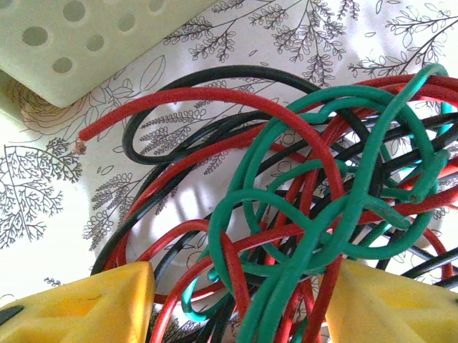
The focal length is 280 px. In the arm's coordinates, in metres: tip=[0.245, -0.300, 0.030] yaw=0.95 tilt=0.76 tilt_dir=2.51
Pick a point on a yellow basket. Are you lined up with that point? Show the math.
Yellow basket: at (86, 43)
Going straight down, the gripper lands at: (236, 273)
Gap right in the image: about -0.055 m
Gap up in the image: about 0.081 m
Image right, in the arm's axes = (cos(yaw), sin(yaw)) = (cos(0.95), sin(0.95)) = (0.582, 0.813)
Image up, in the arm's axes = (-sin(yaw), cos(yaw)) = (-0.813, 0.582)
Move = gap right * image right + gap up * image up = -0.055 * (0.582, 0.813) + 0.081 * (-0.813, 0.582) = (-0.098, 0.002) m
Target = tip + move = (0.245, -0.300) + (-0.098, 0.002) = (0.147, -0.298) m
Length of the move = sqrt((-0.098)^2 + 0.002^2) = 0.098 m
Lined up (within 0.02 m)? 0.098 >= 0.02, so no
